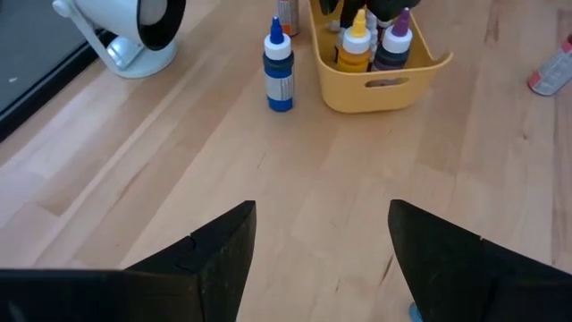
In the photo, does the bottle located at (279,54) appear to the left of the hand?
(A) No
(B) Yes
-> (B)
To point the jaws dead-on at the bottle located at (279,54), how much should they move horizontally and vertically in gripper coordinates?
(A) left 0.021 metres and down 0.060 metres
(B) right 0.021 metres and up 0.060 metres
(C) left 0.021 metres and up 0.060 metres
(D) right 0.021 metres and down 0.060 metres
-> (C)
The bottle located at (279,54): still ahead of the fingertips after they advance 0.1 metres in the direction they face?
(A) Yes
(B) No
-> (A)
